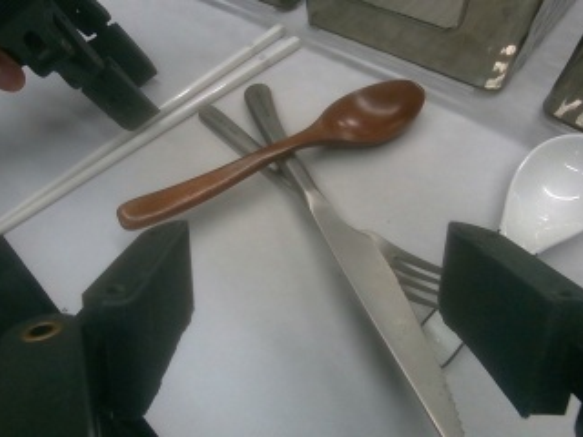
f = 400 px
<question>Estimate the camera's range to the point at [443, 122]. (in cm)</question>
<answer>23.6 cm.</answer>
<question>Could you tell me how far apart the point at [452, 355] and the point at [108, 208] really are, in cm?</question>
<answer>19.2 cm.</answer>
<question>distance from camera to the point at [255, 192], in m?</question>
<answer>0.221 m.</answer>
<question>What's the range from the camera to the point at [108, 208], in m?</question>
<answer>0.224 m.</answer>
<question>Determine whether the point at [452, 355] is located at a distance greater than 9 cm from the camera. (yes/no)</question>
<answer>Yes.</answer>
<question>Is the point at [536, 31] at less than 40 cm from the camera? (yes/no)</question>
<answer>Yes.</answer>
